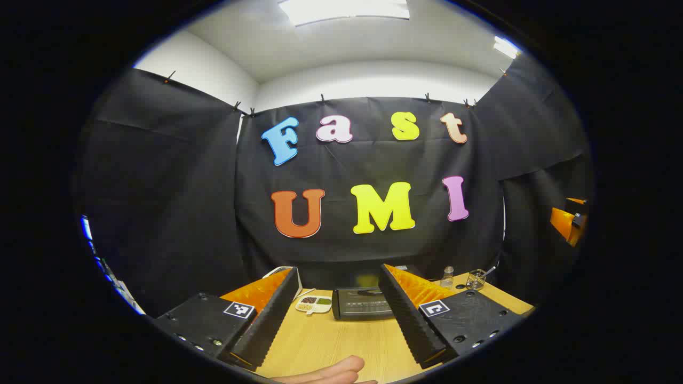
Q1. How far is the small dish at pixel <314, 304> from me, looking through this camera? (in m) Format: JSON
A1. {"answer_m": 0.619}

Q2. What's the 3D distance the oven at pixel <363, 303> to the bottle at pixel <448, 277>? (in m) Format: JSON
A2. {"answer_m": 0.364}

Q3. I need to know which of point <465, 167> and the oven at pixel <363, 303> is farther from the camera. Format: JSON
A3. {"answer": "point <465, 167>"}

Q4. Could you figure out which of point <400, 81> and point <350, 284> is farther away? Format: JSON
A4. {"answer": "point <400, 81>"}

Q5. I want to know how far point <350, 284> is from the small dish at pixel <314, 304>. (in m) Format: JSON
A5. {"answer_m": 0.289}

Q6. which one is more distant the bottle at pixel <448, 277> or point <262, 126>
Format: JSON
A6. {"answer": "point <262, 126>"}

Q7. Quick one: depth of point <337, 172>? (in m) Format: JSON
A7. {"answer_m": 0.989}

